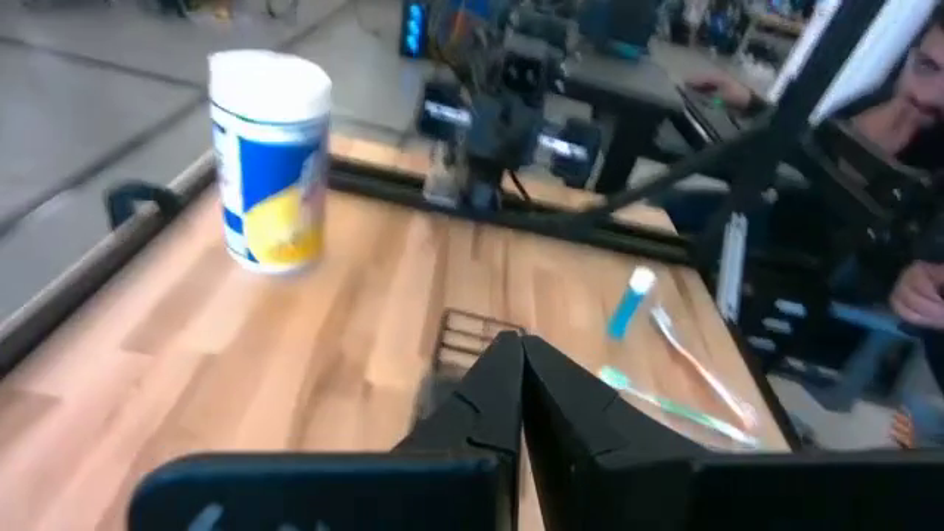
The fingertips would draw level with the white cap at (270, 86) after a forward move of 0.360m.
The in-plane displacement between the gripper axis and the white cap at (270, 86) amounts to 0.196m left and 0.065m up.
